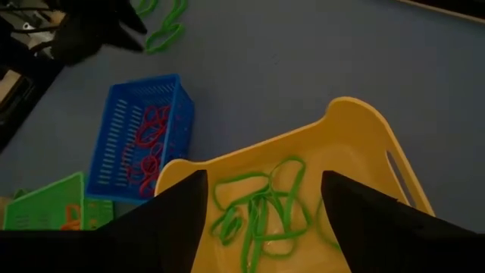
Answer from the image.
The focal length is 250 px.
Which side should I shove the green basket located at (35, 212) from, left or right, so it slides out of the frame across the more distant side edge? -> left
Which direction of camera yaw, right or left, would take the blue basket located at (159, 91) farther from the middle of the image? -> right
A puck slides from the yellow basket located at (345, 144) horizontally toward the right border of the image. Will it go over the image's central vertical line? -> no
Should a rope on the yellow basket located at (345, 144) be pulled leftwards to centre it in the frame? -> yes
